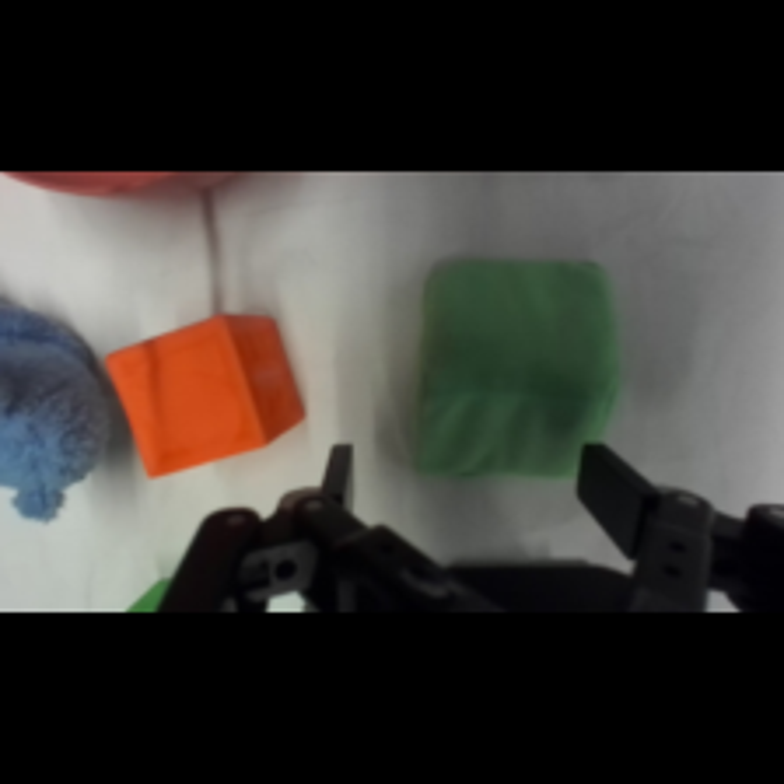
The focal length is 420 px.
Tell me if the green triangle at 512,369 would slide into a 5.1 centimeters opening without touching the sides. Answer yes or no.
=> no
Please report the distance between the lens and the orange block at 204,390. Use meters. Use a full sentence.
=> From the lens, the orange block at 204,390 is about 0.171 meters away.
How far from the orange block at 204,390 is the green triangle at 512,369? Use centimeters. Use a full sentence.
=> In the real scene, the green triangle at 512,369 and the orange block at 204,390 are separated by 12.1 centimeters, point to point.
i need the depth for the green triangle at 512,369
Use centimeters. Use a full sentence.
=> From where the picture was taken, the green triangle at 512,369 is about 15.6 centimeters away.
